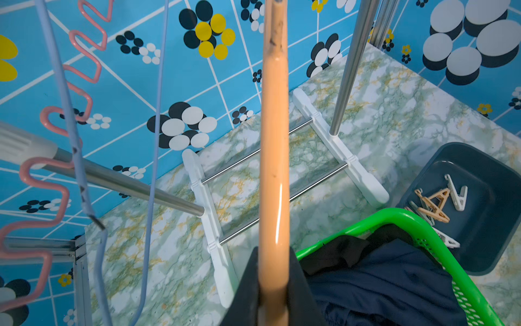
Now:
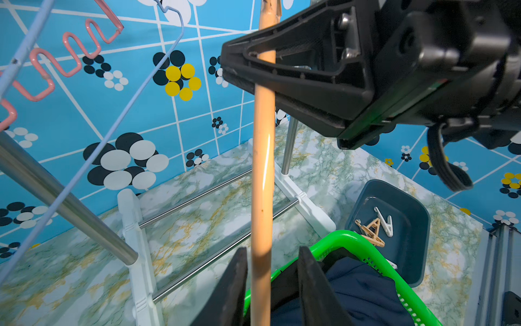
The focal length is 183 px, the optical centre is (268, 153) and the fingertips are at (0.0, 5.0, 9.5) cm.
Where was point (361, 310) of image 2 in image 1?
[405, 299]
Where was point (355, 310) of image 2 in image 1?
[397, 298]
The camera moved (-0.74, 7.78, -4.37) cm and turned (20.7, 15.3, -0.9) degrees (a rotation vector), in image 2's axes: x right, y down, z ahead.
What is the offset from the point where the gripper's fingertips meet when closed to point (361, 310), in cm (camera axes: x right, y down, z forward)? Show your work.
Match in image 1: (405, 299)
Lens distortion: small
Corrected for the turn = (405, 299) rotated by (-20.7, -15.3, 0.9) degrees = (378, 410)
Disparity in y = 410 - 310 = 100 px
Pixels from centre = 410 - 153 = 257 px
Depth = (focal length · move down - pixels from centre · move ahead) / disparity = (183 · 7.78 - 257 · (-4.37)) / 100 = (1423.74 - (-1123.09)) / 100 = 2546.83 / 100 = 25.5 cm
Right of the camera ≈ 13.0 cm
Down from the camera ≈ 20.6 cm
From the fingertips = (right, down, depth) - fingertips = (13.0, 20.6, 25.5) - (0.0, 5.0, 9.5) = (13.0, 15.6, 16.0) cm
Between the fingers? no
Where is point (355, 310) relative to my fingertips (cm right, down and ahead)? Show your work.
Match in image 1: (397, 298)
Lens distortion: small
Corrected for the turn = (397, 298) rotated by (-20.7, -15.3, 0.9) degrees = (369, 411)
Disparity in y = 411 - 310 = 101 px
Pixels from centre = 411 - 153 = 258 px
Depth = (focal length · move down - pixels from centre · move ahead) / disparity = (183 · 7.78 - 258 · (-4.37)) / 101 = (1423.74 - (-1127.46)) / 101 = 2551.2 / 101 = 25.3 cm
Right of the camera ≈ 11.8 cm
Down from the camera ≈ 20.4 cm
From the fingertips = (right, down, depth) - fingertips = (11.8, 20.4, 25.3) - (0.0, 5.0, 9.5) = (11.8, 15.4, 15.8) cm
Between the fingers? no
